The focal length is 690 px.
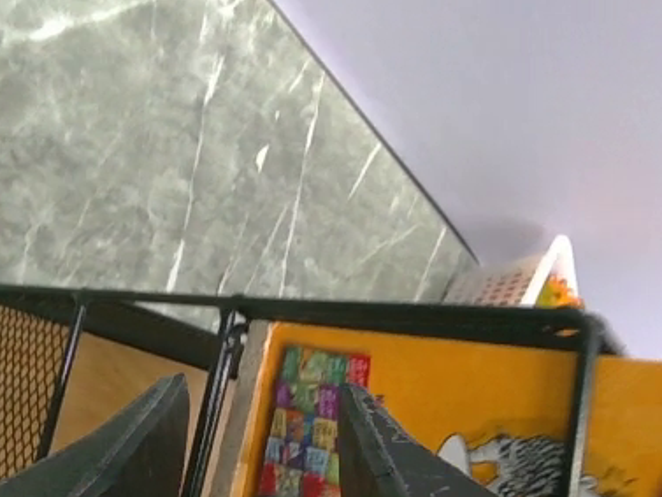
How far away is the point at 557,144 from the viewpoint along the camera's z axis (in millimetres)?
541

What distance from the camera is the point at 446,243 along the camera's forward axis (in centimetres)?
68.9

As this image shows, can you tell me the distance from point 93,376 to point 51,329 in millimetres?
105

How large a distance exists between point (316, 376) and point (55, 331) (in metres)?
0.100

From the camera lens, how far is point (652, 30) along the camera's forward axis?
0.407 metres

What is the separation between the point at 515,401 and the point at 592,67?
366mm

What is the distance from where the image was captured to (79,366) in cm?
31.1

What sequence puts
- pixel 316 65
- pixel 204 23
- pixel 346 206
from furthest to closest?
1. pixel 346 206
2. pixel 316 65
3. pixel 204 23

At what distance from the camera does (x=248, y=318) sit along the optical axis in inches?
7.28

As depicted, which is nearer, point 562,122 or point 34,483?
point 34,483

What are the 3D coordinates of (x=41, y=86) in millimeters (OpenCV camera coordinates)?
(-130, -72, 306)

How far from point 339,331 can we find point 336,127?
35.9 cm

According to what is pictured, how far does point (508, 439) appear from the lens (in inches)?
5.43

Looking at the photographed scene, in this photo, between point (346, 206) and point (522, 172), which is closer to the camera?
point (346, 206)

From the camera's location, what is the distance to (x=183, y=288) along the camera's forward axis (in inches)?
15.09

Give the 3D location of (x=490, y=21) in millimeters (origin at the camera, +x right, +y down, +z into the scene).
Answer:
(97, -137, 439)

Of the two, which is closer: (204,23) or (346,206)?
(204,23)

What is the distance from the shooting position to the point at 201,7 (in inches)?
15.40

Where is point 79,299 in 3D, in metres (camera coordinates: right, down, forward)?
(-0.080, 0.016, 0.215)

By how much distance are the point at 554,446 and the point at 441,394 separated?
2.7cm

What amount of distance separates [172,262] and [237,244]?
5.6cm

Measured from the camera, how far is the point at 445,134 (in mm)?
570

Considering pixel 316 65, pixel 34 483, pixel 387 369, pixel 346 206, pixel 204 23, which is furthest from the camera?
pixel 346 206
